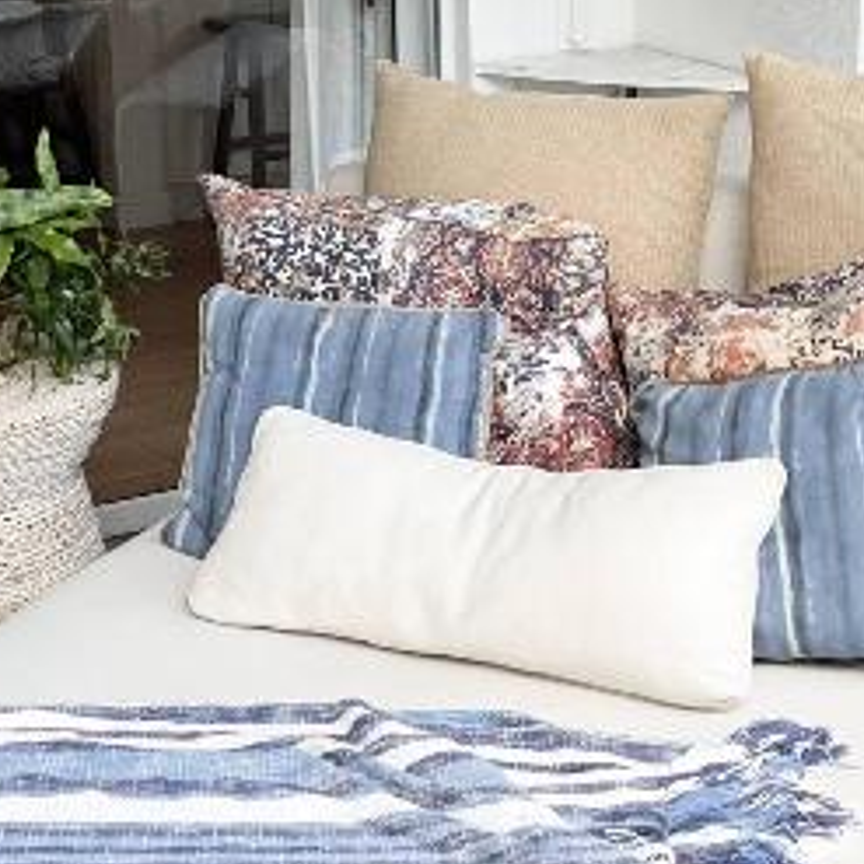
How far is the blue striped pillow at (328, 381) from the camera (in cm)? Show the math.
Endpoints: (189, 428), (487, 428)
Real span ~ 38.0 cm
Span in the image = 487 - 189 = 298 px
Focal length ~ 2020 px
Distance from the camera = focal length * real span / span in the image = 2020 * 38.0 / 298 = 257.6 cm
